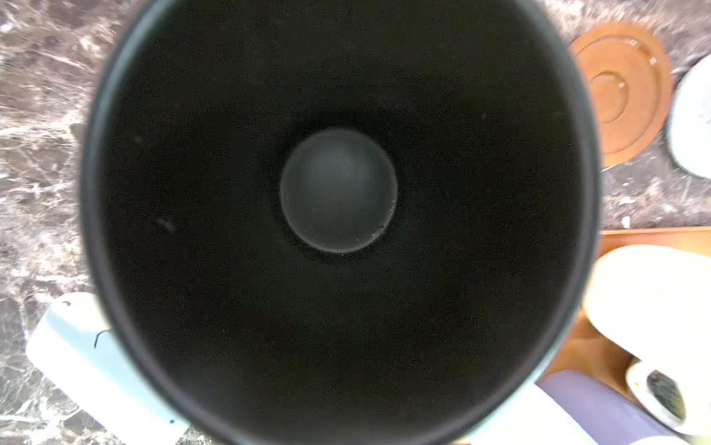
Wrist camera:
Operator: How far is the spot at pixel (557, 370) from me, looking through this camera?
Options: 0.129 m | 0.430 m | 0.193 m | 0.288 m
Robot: 0.288 m
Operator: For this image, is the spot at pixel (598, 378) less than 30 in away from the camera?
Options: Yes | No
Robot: Yes
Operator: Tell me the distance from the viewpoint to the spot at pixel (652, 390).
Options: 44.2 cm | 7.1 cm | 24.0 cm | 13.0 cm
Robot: 24.0 cm
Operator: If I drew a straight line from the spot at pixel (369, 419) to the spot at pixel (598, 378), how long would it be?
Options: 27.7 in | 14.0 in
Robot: 14.0 in
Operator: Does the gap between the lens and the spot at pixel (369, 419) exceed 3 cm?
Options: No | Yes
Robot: Yes
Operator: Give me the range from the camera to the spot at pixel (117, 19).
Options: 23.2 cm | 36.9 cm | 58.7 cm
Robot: 23.2 cm
